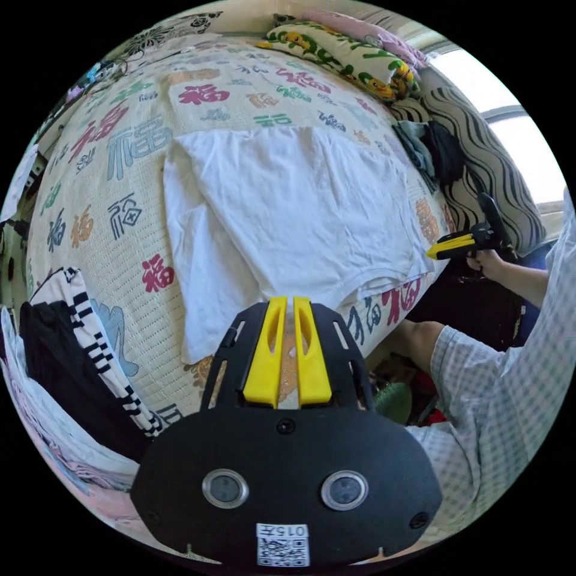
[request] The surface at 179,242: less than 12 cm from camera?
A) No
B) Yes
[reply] A)
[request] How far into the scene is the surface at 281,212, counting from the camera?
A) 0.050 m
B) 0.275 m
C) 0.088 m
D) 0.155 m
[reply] B)
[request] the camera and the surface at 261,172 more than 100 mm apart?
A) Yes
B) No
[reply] A)
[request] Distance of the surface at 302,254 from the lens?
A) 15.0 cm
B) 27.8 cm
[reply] B)
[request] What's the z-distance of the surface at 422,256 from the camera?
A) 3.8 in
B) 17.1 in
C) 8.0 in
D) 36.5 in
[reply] B)
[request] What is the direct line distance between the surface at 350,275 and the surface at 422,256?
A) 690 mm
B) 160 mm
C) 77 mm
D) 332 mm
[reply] D)
